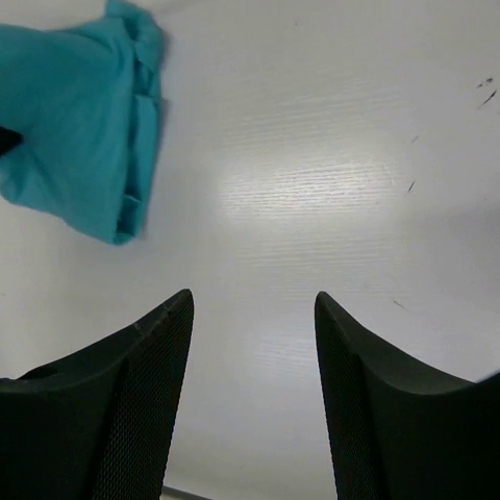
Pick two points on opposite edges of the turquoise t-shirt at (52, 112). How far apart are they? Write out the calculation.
Physical size: about 19.6 cm
Edge pixels: (42, 30), (66, 223)
Size in the image = sqrt((66 - 42)^2 + (223 - 30)^2) = 194 px
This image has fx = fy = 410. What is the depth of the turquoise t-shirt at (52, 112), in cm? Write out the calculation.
Depth = focal length * physical size / size in the image = 410 * 19.6 / 194 = 41.4 cm
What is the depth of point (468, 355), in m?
0.325
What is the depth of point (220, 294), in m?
0.420
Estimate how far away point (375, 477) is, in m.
0.069
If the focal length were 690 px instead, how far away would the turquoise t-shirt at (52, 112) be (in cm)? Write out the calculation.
Depth = focal length * physical size / size in the image = 690 * 19.6 / 194 = 69.7 cm
